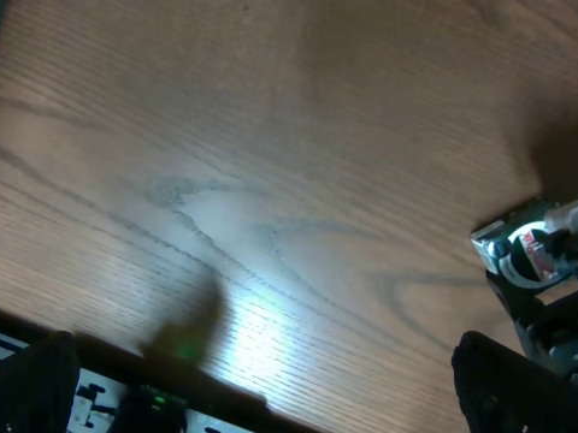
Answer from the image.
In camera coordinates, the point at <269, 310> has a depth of 350 mm.
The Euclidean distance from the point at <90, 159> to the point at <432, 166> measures 284 mm.
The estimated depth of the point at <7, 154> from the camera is 315 mm.
